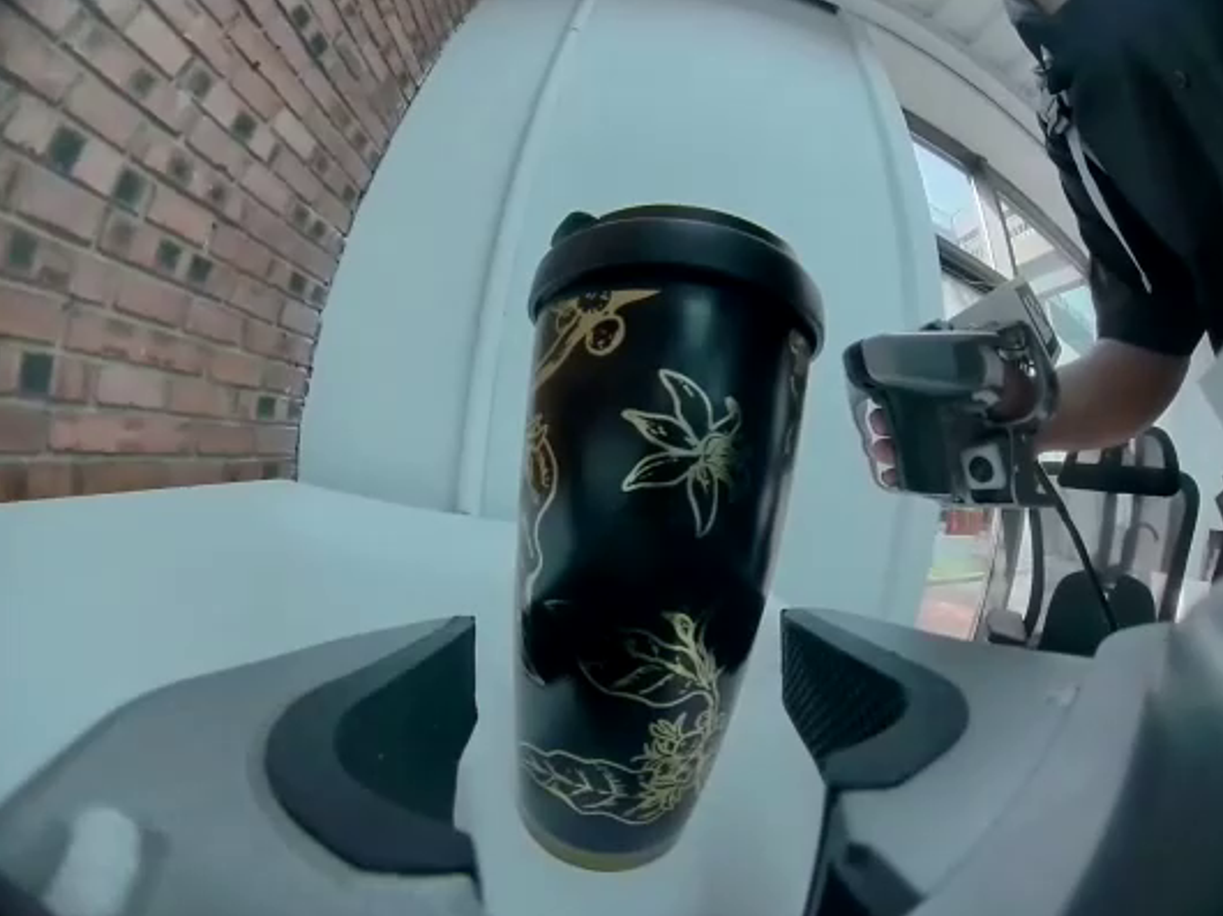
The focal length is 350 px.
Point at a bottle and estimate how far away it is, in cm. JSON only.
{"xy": [672, 534], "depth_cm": 6.8}
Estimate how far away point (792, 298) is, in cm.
7.0
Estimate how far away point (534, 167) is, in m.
0.588
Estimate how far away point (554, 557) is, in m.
0.075
